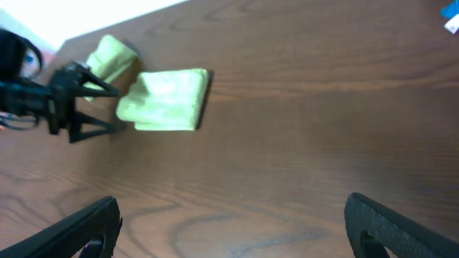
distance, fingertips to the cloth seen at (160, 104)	13.8 inches.
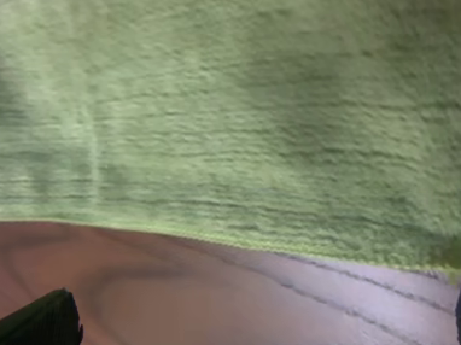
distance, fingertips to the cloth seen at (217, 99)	3.1 inches.
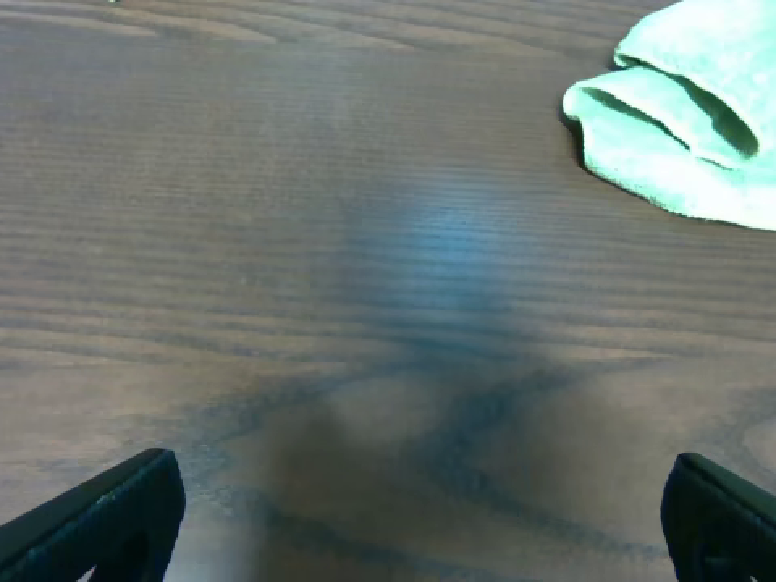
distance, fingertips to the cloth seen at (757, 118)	10.0 inches.
